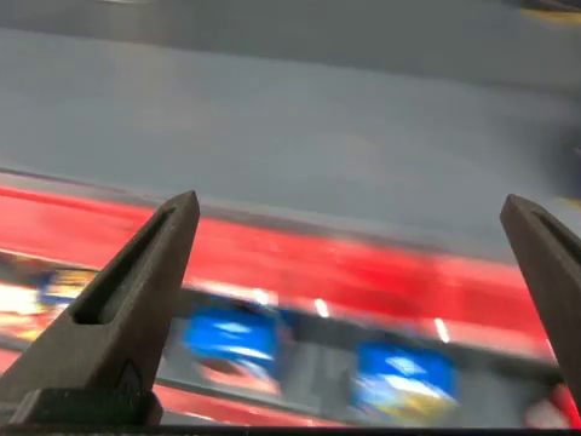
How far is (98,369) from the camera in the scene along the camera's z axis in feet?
0.226

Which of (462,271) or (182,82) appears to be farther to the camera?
(182,82)

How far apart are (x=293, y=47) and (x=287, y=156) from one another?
4.43 inches

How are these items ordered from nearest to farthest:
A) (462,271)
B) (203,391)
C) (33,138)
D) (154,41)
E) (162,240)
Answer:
(162,240) → (462,271) → (33,138) → (154,41) → (203,391)

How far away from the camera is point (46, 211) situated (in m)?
0.210

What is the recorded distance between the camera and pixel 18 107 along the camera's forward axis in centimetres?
25.0

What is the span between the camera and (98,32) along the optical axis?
1.011ft

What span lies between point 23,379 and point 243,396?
483 millimetres

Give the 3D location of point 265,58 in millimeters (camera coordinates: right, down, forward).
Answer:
(-17, -108, 275)

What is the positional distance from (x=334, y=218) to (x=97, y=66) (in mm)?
201

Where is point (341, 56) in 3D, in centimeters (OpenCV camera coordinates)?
(3.6, -11.1, 27.4)

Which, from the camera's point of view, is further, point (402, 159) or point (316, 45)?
point (316, 45)

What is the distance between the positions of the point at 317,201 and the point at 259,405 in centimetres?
40.1

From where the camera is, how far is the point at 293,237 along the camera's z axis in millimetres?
189

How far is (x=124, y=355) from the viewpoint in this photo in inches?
3.07

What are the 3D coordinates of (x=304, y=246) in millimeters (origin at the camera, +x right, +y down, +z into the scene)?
(7, 13, 190)

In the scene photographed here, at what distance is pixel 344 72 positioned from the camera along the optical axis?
262 mm

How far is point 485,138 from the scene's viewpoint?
0.704ft

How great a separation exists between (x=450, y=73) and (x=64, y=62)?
25.7cm

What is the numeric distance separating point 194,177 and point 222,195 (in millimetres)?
19

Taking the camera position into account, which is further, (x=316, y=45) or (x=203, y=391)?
(x=203, y=391)

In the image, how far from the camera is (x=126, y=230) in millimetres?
206

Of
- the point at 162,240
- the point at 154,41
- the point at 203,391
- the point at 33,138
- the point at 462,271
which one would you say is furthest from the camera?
the point at 203,391
